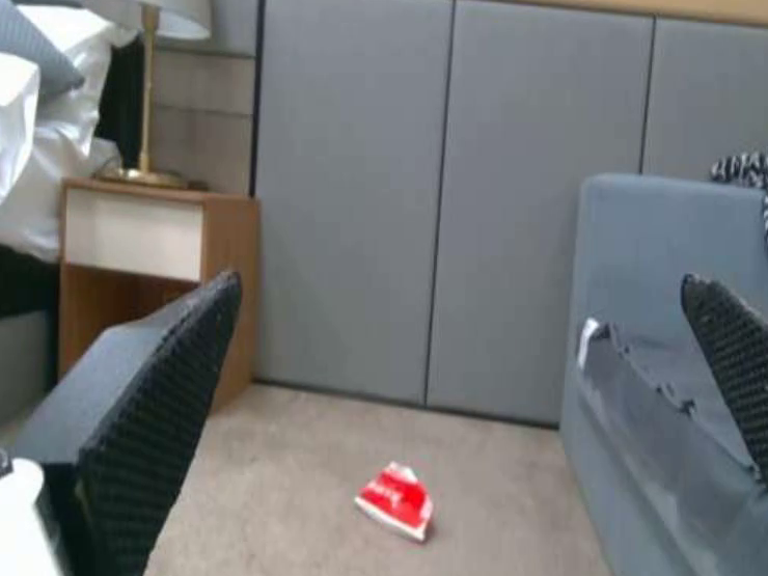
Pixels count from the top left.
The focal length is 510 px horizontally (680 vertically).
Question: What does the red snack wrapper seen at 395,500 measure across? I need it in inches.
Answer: 5.2 inches wide.

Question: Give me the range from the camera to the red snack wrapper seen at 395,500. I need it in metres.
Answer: 0.984 metres or so.

